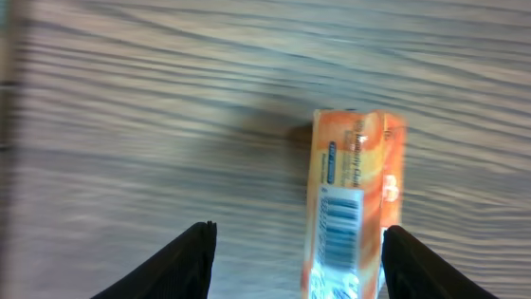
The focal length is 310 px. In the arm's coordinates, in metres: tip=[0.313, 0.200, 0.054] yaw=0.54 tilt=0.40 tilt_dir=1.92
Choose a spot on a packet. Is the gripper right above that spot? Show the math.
Packet: pixel (355, 178)
Going straight down, the gripper lands at: (291, 190)
Offset right in the image ≈ 0.018 m
Offset up in the image ≈ 0.018 m
Image right, in the arm's axes = (cos(yaw), sin(yaw)) = (cos(0.54), sin(0.54)) = (0.858, 0.514)
Image up, in the arm's axes = (-sin(yaw), cos(yaw)) = (-0.514, 0.858)
Move = offset right · image right + offset up · image up = 0.018 · (0.858, 0.514) + 0.018 · (-0.514, 0.858) = (0.006, 0.025) m
Goal = tip + move = (0.313, 0.200) + (0.006, 0.025) = (0.319, 0.225) m
Distance to move = √(0.006² + 0.025²) = 0.026 m
Lined up (within 0.02 m)? 0.026 ≥ 0.02, so no
